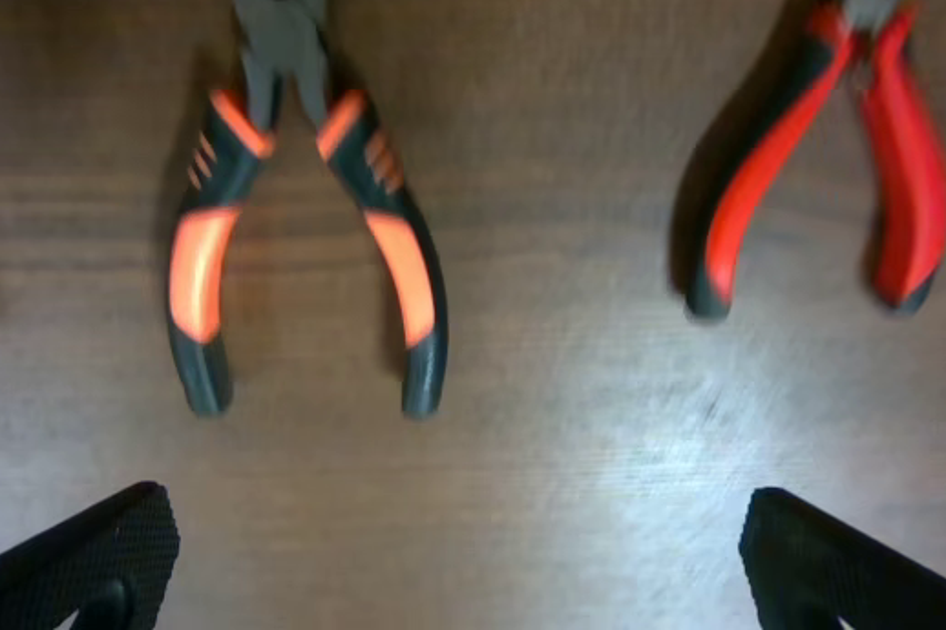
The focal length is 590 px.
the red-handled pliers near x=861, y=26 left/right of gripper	Right
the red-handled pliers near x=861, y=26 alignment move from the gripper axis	98 millimetres right, 72 millimetres up
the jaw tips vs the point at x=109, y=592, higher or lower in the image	Higher
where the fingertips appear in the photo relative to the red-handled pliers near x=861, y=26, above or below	Below
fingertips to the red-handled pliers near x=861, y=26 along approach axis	86 millimetres
